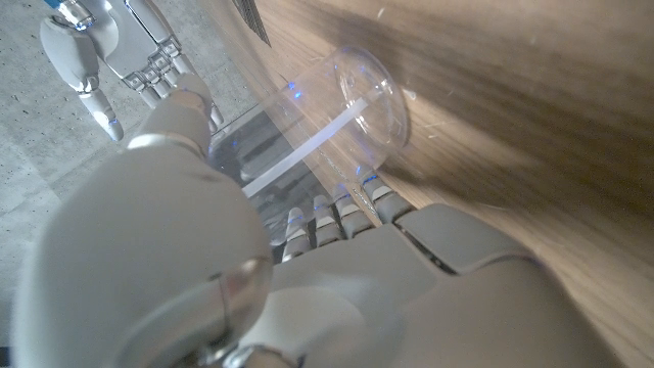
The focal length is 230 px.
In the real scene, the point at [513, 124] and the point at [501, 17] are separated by 31 millimeters, point to point.
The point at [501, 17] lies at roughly 63 millimeters from the camera.
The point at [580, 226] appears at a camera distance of 76 millimeters.
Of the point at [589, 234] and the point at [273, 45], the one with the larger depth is the point at [273, 45].
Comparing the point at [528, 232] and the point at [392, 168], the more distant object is the point at [392, 168].
